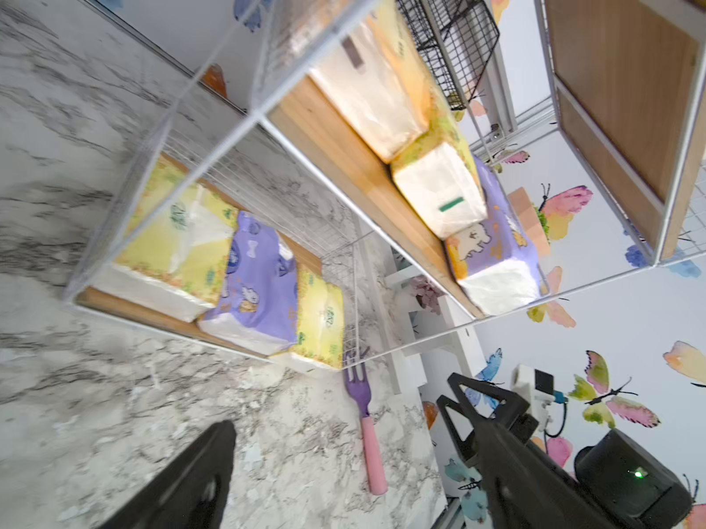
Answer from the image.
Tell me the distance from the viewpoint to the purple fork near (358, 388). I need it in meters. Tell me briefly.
Estimated at 0.513 metres.
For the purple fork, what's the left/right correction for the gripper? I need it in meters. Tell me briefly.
About 0.006 metres right, I think.
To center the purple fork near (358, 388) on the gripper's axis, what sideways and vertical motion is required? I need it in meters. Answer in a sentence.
Shift 0.006 metres right and 0.315 metres down.
